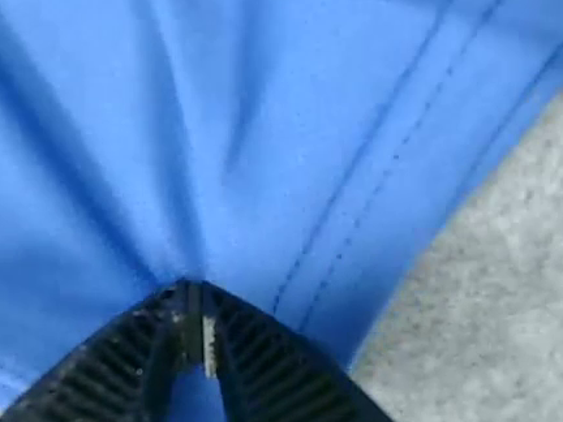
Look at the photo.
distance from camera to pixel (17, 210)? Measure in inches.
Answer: 4.6in
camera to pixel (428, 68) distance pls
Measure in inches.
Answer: 4.4in
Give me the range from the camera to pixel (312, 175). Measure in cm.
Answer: 11.9cm
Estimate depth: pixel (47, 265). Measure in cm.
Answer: 12.2cm
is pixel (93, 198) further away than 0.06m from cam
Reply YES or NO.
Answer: YES
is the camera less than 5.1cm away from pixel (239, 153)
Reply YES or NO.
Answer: NO
